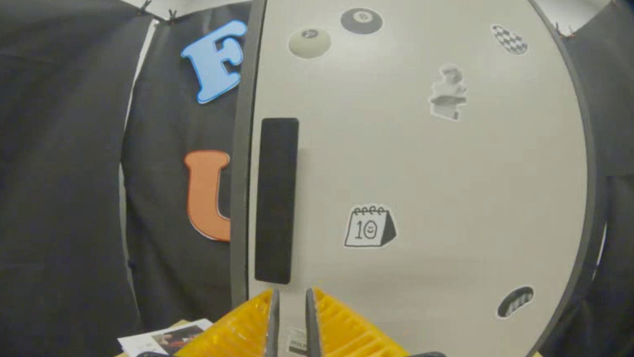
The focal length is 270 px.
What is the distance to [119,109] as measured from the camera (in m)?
0.79

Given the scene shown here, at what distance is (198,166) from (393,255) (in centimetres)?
82.4

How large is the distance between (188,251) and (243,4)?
1.20 m

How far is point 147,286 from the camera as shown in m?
0.80

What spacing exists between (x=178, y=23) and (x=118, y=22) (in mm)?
321

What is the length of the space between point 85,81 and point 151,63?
1.172 ft

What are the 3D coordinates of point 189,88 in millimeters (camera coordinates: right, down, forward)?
(-496, -415, 919)

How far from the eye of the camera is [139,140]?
2.831 ft

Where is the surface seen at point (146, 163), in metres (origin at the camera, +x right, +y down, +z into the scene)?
(-0.631, -0.069, 0.855)

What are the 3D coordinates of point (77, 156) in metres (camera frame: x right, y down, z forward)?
(-0.795, -0.095, 0.623)

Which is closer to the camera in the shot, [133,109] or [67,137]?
[67,137]

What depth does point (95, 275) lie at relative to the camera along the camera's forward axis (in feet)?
2.06

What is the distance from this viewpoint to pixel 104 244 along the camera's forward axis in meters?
0.70

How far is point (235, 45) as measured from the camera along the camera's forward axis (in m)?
0.91

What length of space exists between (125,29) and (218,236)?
3.554ft

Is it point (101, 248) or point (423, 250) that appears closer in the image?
point (423, 250)

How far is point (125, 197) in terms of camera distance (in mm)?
835

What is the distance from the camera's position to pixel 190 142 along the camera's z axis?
90.1cm

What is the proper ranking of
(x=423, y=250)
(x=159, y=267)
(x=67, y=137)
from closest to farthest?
1. (x=423, y=250)
2. (x=67, y=137)
3. (x=159, y=267)

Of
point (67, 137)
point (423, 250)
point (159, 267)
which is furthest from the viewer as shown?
point (159, 267)

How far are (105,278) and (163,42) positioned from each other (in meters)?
1.18

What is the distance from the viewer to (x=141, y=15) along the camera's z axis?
2.595 ft
